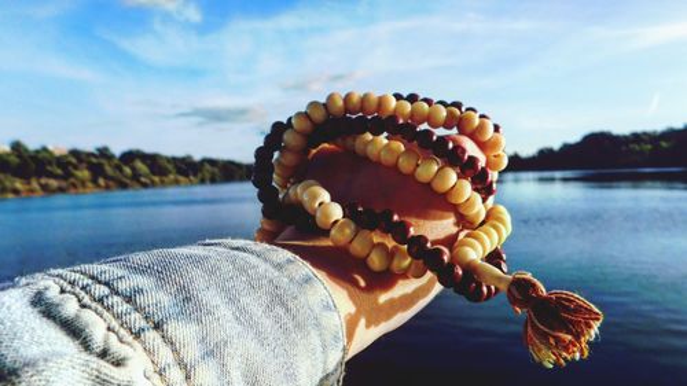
[request] The orange tassel at column 554, row 320 is less than 50 centimeters from camera, true?
[reply] yes
[request] What's the depth of the spot at pixel column 393, row 173 in this frame?
[reply] The distance between the camera and the spot at pixel column 393, row 173 comes out to 34.0 centimeters.
[request] For this image, determine the depth of the spot at pixel column 169, row 280.
[reply] The estimated depth of the spot at pixel column 169, row 280 from the camera is 22.7 centimeters.
[request] What depth would a depth sensor at the camera report for the spot at pixel column 469, row 274?
[reply] The camera is separated from the spot at pixel column 469, row 274 by 31.7 centimeters.
